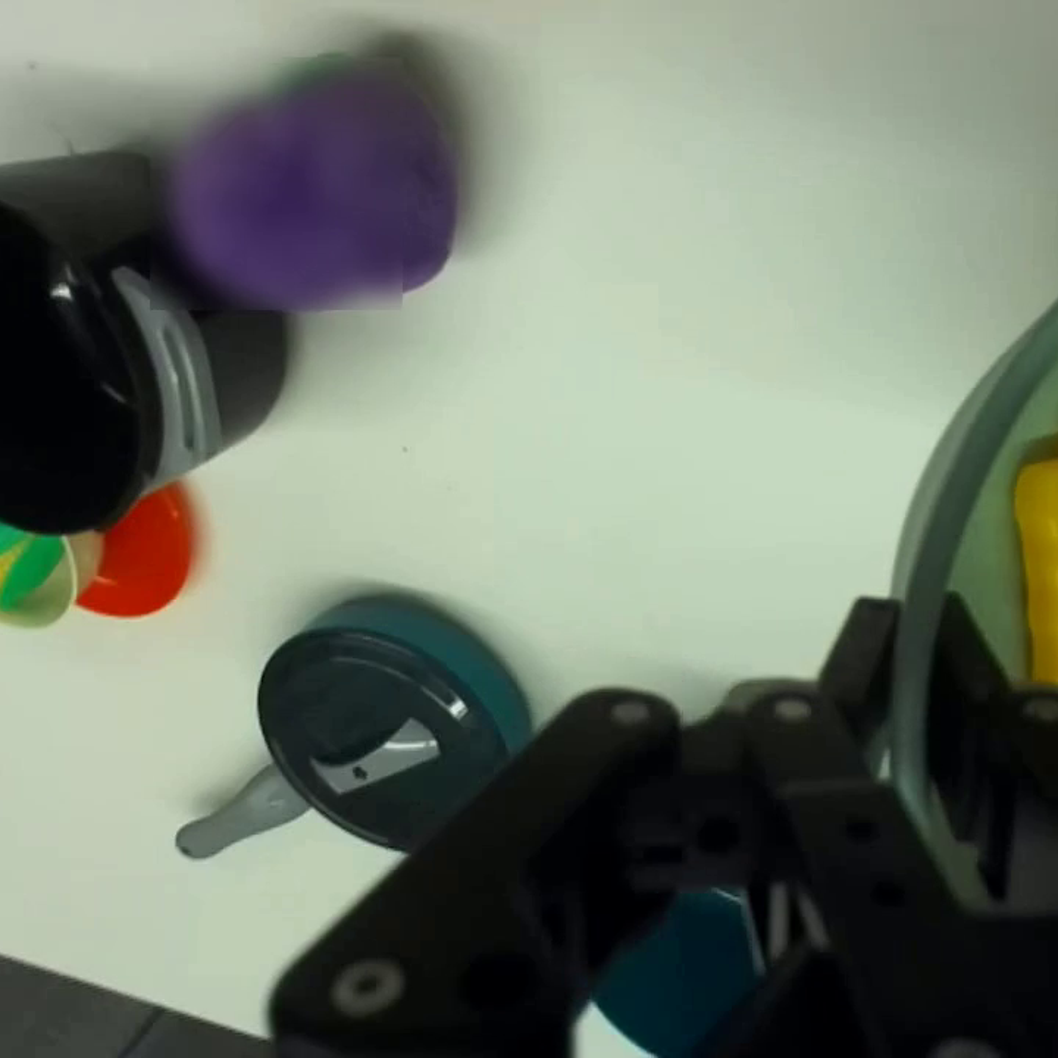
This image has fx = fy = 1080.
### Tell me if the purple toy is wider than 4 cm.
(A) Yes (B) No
A

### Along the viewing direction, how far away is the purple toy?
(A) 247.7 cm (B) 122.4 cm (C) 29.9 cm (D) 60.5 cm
C

